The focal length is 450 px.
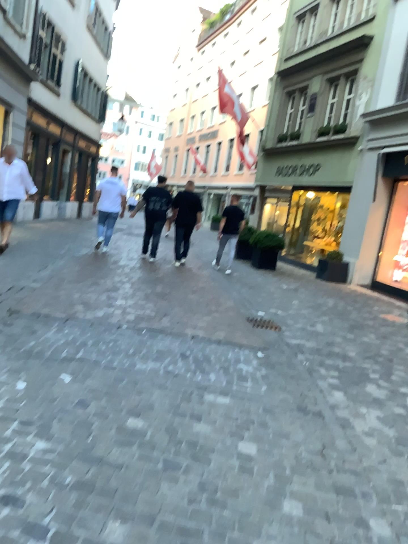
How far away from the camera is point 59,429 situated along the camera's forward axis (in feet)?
7.75

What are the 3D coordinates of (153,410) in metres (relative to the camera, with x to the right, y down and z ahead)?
(-0.31, 0.88, 2.77)

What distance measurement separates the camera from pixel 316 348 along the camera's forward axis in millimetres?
4992

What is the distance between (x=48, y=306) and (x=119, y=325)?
857 mm

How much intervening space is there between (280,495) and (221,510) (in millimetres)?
353

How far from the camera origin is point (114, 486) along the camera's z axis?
1975 mm

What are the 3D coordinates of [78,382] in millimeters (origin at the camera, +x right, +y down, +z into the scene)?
(-822, 768, 2990)

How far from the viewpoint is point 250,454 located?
247cm

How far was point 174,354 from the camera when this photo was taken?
3896mm

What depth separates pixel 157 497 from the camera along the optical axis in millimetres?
1955

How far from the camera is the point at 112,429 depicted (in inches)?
96.7

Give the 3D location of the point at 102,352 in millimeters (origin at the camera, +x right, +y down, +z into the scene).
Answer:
(-816, 699, 3654)

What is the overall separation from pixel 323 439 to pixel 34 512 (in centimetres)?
178

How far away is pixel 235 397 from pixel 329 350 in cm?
211

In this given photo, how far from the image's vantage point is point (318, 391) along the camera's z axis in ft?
12.2

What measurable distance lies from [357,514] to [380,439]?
0.96m

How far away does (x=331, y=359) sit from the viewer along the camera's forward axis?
4.69m
